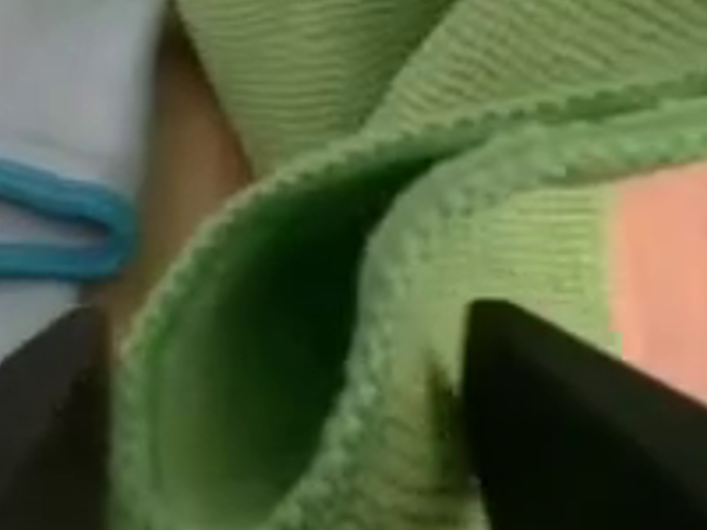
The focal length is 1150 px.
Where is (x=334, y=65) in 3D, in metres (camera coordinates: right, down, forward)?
(-0.003, -0.030, 0.173)

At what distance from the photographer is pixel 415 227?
0.092 m

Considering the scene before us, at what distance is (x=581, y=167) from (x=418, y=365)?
2.1 centimetres

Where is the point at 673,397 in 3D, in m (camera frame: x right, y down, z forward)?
(0.022, 0.009, 0.088)

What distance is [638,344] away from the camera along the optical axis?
0.240 meters

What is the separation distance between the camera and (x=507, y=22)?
0.122 meters

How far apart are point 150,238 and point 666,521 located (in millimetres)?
133

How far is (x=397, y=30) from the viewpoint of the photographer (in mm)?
164

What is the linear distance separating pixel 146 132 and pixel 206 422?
0.107 metres

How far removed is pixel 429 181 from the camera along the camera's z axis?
9.5 centimetres

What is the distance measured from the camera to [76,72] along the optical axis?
20.0 centimetres

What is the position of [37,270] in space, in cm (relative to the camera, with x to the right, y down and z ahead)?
(-5.0, 0.1, 17.5)

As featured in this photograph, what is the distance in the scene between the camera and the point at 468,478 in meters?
0.108

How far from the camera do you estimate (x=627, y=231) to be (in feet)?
0.851

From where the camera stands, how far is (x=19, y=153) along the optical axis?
0.184 metres
